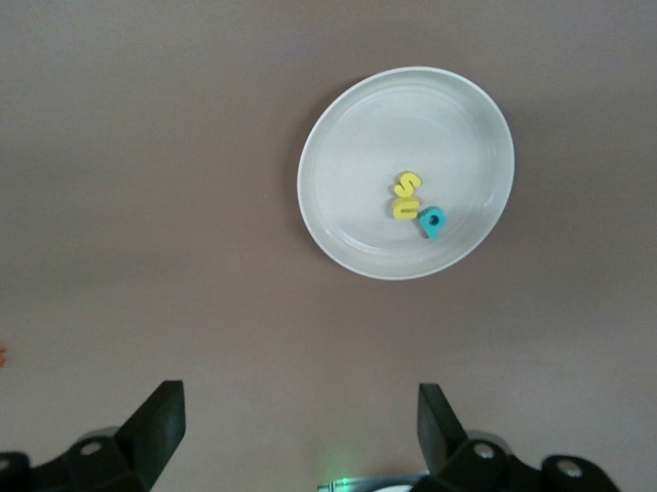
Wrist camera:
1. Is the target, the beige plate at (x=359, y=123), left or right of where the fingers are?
Right.
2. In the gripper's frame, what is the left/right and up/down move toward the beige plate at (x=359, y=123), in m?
0.038 m to the right, 0.146 m up.
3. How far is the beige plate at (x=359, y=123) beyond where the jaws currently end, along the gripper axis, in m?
0.203 m.
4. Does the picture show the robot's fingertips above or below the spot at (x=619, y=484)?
Above.
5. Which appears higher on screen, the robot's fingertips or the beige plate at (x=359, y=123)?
The beige plate at (x=359, y=123).
